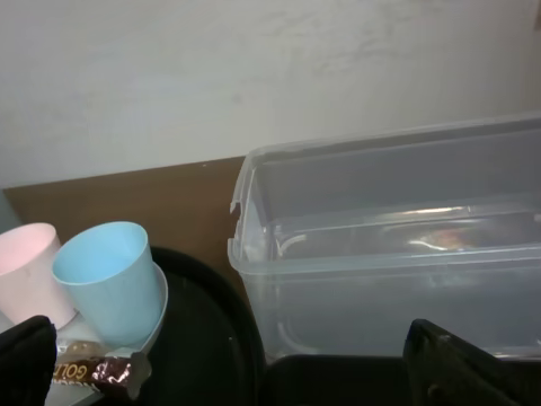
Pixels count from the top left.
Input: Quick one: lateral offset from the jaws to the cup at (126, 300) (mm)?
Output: Just about 74 mm to the left.
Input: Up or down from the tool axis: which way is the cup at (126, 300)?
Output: The gripper should go down.
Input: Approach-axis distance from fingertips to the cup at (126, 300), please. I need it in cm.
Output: Still 14.0 cm.
